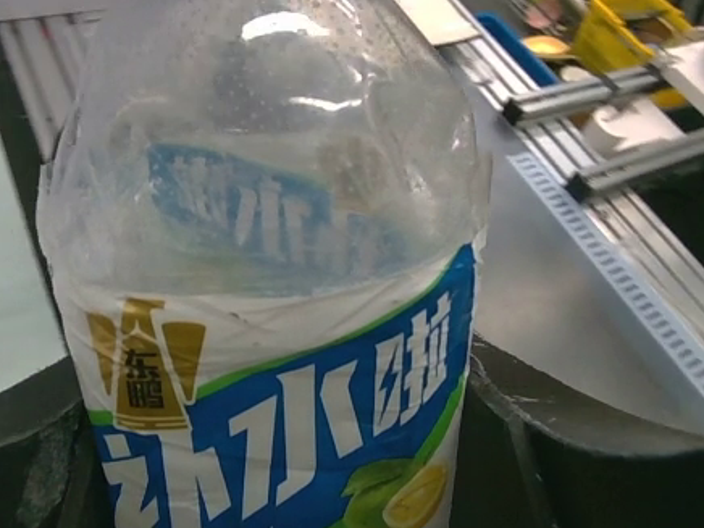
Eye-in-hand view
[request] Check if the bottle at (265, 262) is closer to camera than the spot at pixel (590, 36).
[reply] Yes.
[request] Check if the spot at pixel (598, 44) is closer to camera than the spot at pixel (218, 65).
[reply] No.
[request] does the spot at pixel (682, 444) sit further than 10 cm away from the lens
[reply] No.
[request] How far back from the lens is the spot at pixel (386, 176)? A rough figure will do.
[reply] Close to 8 cm.
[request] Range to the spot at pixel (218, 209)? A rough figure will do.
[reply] I'd say 7 cm.
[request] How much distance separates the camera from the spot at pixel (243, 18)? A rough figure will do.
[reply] About 8 cm from the camera.
